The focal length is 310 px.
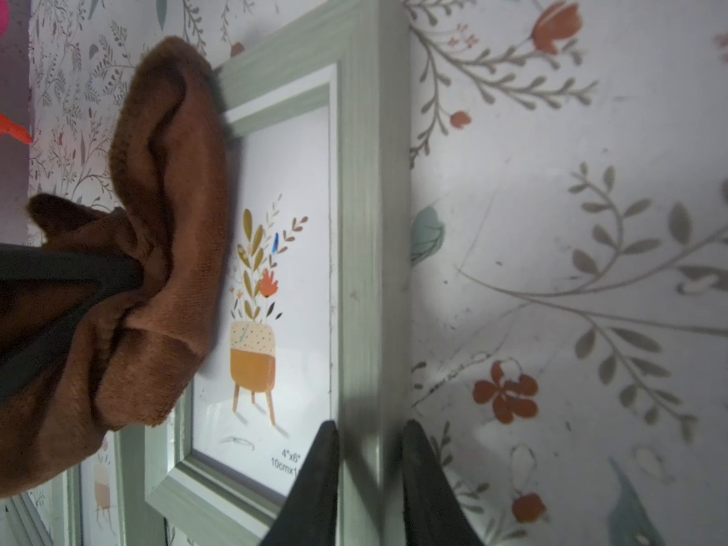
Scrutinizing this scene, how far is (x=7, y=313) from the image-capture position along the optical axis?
0.125 meters

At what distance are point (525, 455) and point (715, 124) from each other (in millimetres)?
86

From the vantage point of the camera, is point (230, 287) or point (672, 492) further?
point (230, 287)

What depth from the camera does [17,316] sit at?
0.415 feet

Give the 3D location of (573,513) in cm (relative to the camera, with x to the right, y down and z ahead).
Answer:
(5.5, 5.8, 7.9)

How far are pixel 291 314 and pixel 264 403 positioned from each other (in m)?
0.041

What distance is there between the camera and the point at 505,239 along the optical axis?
3.42 inches

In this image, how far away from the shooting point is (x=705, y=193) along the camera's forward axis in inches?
2.54

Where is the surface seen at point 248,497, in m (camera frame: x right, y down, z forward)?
(-0.051, 0.092, 0.137)

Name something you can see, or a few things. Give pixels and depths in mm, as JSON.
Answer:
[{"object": "cloth", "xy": [164, 189], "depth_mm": 136}]

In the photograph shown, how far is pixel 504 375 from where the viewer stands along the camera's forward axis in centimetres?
8.8

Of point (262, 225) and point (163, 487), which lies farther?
point (163, 487)

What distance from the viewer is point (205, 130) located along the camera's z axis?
12.5 centimetres

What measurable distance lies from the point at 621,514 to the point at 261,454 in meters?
0.126

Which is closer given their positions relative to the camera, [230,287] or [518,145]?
[518,145]

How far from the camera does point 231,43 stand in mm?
154

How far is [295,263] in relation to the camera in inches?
4.72

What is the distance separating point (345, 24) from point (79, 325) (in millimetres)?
154
